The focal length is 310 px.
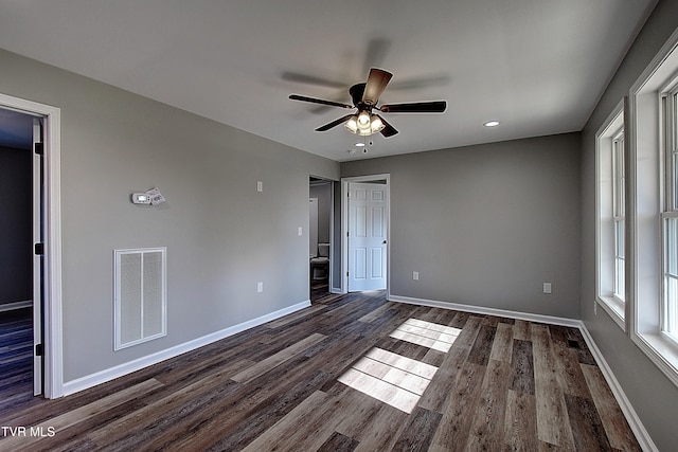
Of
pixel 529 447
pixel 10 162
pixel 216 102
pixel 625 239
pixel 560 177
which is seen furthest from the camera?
pixel 10 162

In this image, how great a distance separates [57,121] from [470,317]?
4731 millimetres

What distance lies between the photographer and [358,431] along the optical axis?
75.4 inches

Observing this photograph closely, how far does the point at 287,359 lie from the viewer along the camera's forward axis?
2924mm

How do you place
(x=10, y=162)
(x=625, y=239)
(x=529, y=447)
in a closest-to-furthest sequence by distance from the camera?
(x=529, y=447), (x=625, y=239), (x=10, y=162)

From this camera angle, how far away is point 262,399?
2.27 meters

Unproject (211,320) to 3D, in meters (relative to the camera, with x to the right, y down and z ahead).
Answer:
(-1.38, 1.02, 3.38)

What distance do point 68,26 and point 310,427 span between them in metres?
2.78

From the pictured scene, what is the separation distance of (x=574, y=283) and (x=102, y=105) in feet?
17.2

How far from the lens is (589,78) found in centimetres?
242

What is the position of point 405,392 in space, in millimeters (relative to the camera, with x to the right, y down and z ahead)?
(500, 1257, 2363)

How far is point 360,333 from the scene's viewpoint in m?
3.59

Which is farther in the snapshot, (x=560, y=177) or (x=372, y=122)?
(x=560, y=177)

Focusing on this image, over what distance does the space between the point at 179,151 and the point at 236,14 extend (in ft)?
5.76

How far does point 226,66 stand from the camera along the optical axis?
223cm

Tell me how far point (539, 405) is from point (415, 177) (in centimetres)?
340

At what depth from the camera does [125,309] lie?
2.65 metres

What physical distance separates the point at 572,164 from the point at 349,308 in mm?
3462

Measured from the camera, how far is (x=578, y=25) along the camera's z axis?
1773 millimetres

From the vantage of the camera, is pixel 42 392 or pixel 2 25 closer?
pixel 2 25

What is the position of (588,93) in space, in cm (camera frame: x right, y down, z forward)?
(215, -114, 269)

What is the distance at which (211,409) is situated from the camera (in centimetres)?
216
